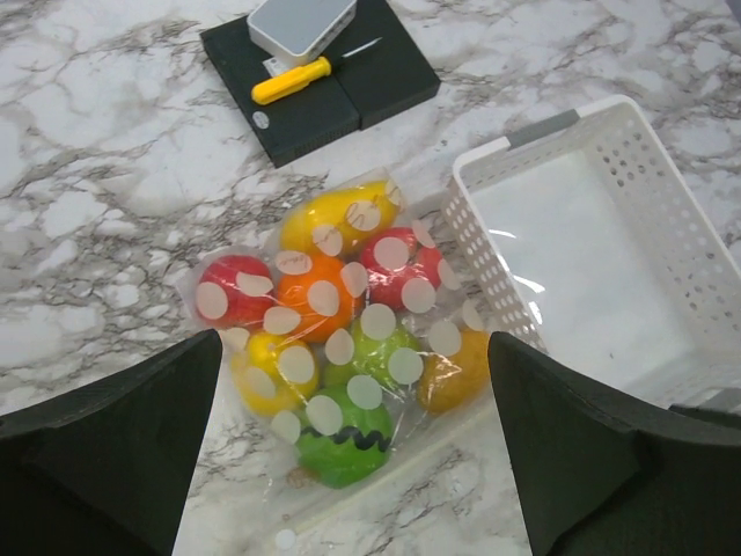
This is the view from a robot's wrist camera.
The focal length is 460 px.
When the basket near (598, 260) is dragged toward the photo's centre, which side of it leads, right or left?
left
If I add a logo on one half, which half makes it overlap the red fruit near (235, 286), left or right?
left
